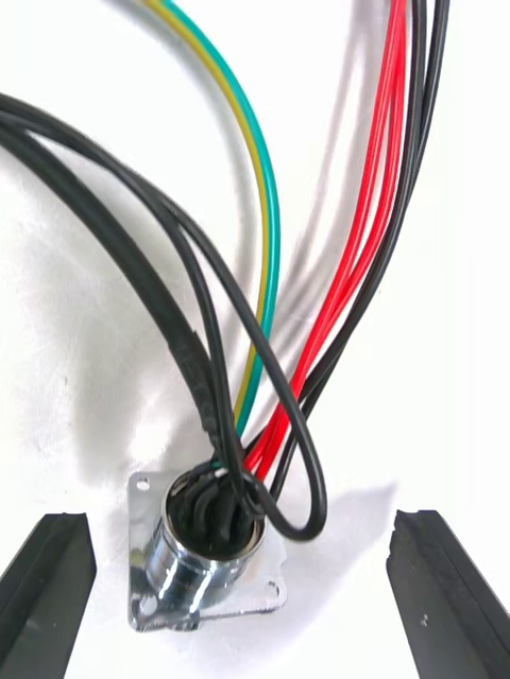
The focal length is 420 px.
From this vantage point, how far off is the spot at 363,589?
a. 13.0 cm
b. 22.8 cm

a

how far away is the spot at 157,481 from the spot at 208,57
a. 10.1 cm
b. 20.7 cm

a

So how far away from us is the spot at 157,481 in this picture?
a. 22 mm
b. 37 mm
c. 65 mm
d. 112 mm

d

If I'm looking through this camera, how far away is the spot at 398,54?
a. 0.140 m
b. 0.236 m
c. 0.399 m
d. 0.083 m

d

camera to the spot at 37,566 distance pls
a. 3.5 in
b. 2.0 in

a

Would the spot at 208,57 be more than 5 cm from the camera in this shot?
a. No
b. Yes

b

